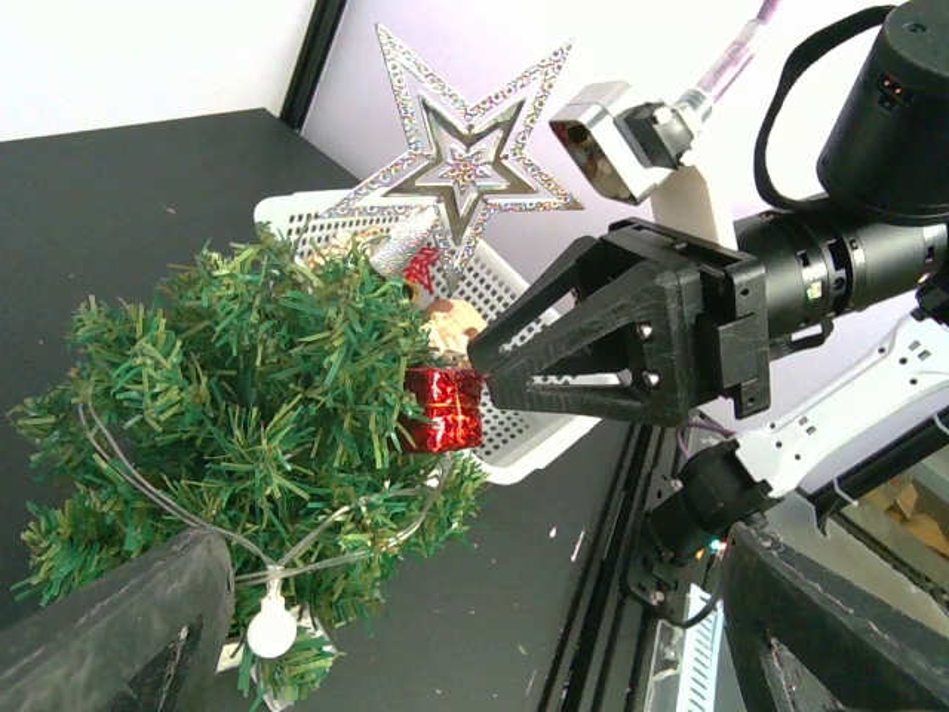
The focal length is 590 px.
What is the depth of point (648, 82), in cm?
73.0
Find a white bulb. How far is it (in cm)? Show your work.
Position in the image: (272, 631)
Edge pixels: (272, 598), (272, 657)
Apparent span = 657 - 598 = 59 px
Physical span ≈ 1.8 cm
Depth = focal length × physical span / apparent span = 590 × 1.8 / 59 = 18.0 cm
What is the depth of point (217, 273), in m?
0.194
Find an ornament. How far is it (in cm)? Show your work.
Position in the image: (447, 392)
Edge pixels: (441, 368), (441, 451)
Apparent span = 451 - 368 = 83 px
Physical span ≈ 3.3 cm
Depth = focal length × physical span / apparent span = 590 × 3.3 / 83 = 23.5 cm
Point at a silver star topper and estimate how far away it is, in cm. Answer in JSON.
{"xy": [466, 163], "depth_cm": 18.0}
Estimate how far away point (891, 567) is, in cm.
87.6
